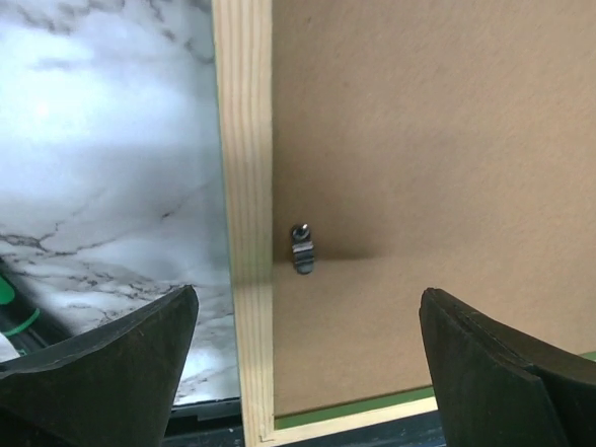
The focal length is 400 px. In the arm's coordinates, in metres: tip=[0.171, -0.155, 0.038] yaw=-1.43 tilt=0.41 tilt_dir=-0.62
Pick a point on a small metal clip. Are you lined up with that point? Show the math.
Small metal clip: at (300, 232)
Going straight down, the gripper lands at: (299, 272)
Error right in the picture ≈ 0.002 m
Error up in the picture ≈ 0.018 m
Picture right, in the arm's axes = (cos(yaw), sin(yaw)) = (cos(-1.43), sin(-1.43)) = (0.140, -0.990)
Picture up, in the arm's axes = (-sin(yaw), cos(yaw)) = (0.990, 0.140)
Move = error right × picture right + error up × picture up = 0.002 × (0.140, -0.990) + 0.018 × (0.990, 0.140) = (0.018, 0.001) m
Target = tip + move = (0.171, -0.155) + (0.018, 0.001) = (0.189, -0.154) m
Distance to move = √(0.018² + 0.001²) = 0.018 m
Lined up (within 0.02 m)? 0.018 < 0.02, so yes
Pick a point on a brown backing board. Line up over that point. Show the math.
Brown backing board: at (460, 151)
Going straight down, the gripper lands at: (299, 272)
Error right in the picture ≈ 0.068 m
Error up in the picture ≈ 0.043 m
Picture right, in the arm's axes = (cos(yaw), sin(yaw)) = (cos(-1.43), sin(-1.43)) = (0.140, -0.990)
Picture up, in the arm's axes = (-sin(yaw), cos(yaw)) = (0.990, 0.140)
Move = error right × picture right + error up × picture up = 0.068 × (0.140, -0.990) + 0.043 × (0.990, 0.140) = (0.052, -0.061) m
Target = tip + move = (0.171, -0.155) + (0.052, -0.061) = (0.223, -0.216) m
Distance to move = √(0.052² + (-0.061)²) = 0.080 m
Lined up before the move (within 0.02 m)? 0.080 ≥ 0.02, so no
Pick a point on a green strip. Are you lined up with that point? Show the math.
Green strip: at (27, 323)
Going straight down, the gripper lands at: (299, 272)
Error right in the picture ≈ -0.100 m
Error up in the picture ≈ -0.003 m
Picture right, in the arm's axes = (cos(yaw), sin(yaw)) = (cos(-1.43), sin(-1.43)) = (0.140, -0.990)
Picture up, in the arm's axes = (-sin(yaw), cos(yaw)) = (0.990, 0.140)
Move = error right × picture right + error up × picture up = -0.100 × (0.140, -0.990) + (-0.003) × (0.990, 0.140) = (-0.017, 0.099) m
Target = tip + move = (0.171, -0.155) + (-0.017, 0.099) = (0.154, -0.056) m
Distance to move = √((-0.017)² + 0.099²) = 0.100 m
Lined up (within 0.02 m)? 0.100 ≥ 0.02, so no
